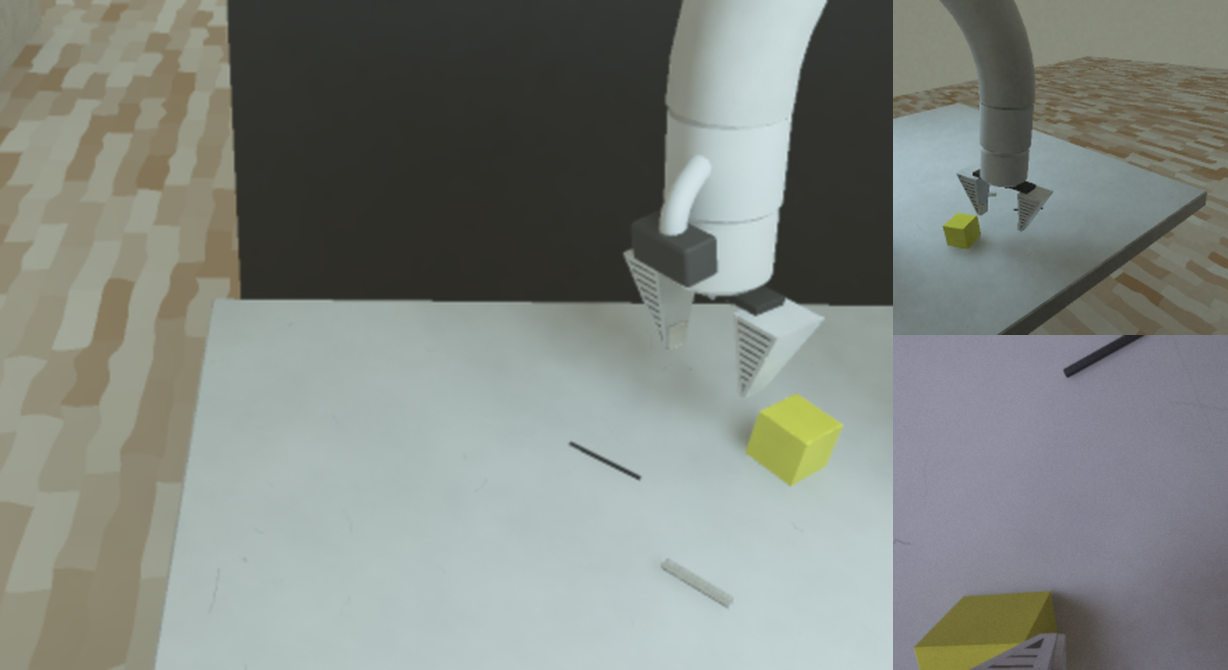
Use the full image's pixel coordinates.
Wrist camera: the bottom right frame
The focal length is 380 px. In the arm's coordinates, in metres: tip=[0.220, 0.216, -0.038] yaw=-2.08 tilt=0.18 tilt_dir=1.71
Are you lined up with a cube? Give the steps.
Cube: pixel (985, 629)
Where the gripper would land: (1172, 594)
Gap right in the image ≈ -0.059 m
Gap up in the image ≈ -0.002 m
Image right, in the arm's axes = (cos(yaw), sin(yaw)) = (cos(-2.08), sin(-2.08)) = (-0.487, -0.873)
Image up, in the arm's axes = (-sin(yaw), cos(yaw)) = (0.873, -0.487)
Move = gap right × image right + gap up × image up = -0.059 × (-0.487, -0.873) + (-0.002) × (0.873, -0.487) = (0.027, 0.052) m
New position = tip + move = (0.220, 0.216) + (0.027, 0.052) = (0.247, 0.268) m
Distance to move = √(0.027² + 0.052²) = 0.059 m
Lined up (within 0.02 m)? 0.059 ≥ 0.02, so no
